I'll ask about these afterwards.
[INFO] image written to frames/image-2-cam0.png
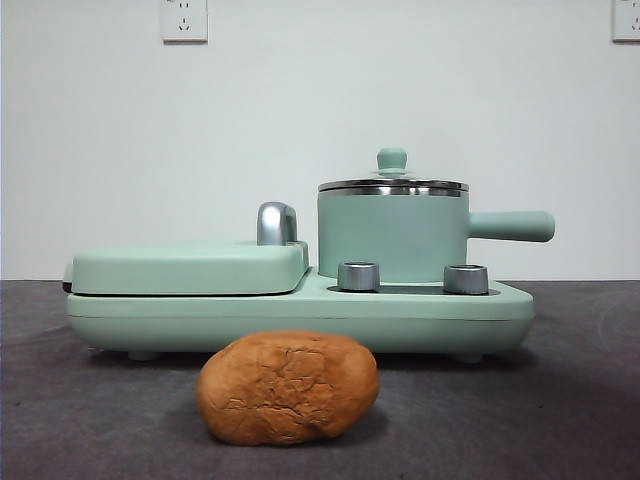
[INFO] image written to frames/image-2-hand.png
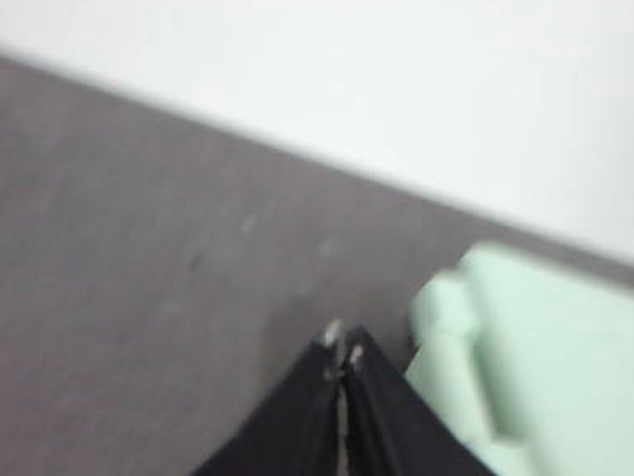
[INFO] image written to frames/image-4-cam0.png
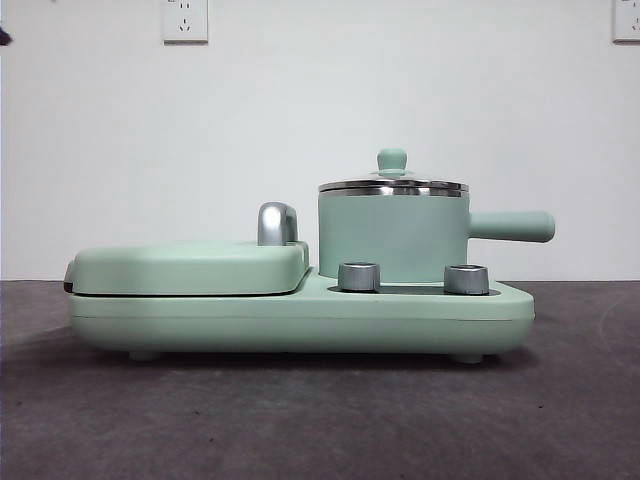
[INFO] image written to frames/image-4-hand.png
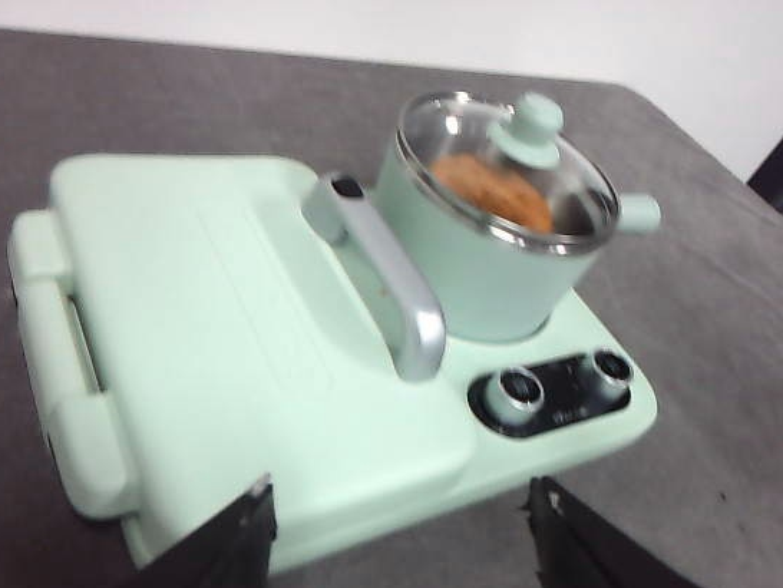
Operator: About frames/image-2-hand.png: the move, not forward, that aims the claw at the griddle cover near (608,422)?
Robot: Right by 10.8 cm, down by 13.0 cm.
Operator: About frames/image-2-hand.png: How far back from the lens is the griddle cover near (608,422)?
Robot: 30.5 cm.
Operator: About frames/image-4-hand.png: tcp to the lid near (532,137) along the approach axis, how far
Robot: 31.0 cm.
